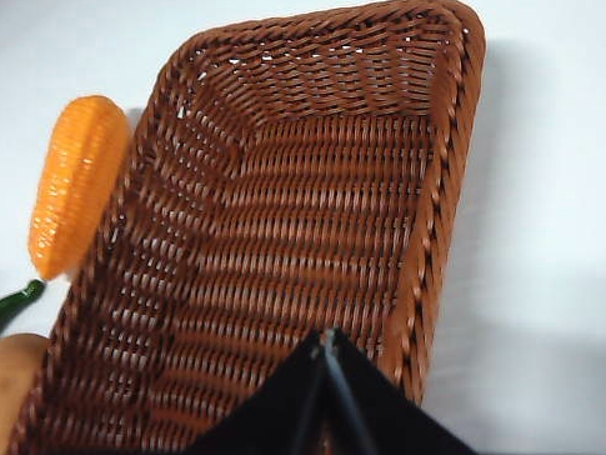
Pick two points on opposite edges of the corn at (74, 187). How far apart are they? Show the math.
Real size ≈ 12.7 cm
Opposite edges: (49, 279), (101, 96)
Apparent size = √((101 - 49)² + (279 - 96)²) = 190 px
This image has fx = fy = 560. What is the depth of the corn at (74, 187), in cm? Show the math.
Depth = focal length · real size / apparent size = 560 · 12.7 / 190 = 37.4 cm
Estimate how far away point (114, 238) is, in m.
0.31
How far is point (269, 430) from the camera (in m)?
0.08
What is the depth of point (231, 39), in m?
0.34
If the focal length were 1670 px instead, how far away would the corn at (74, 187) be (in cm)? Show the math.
Depth = focal length · real size / apparent size = 1670 · 12.7 / 190 = 111.6 cm
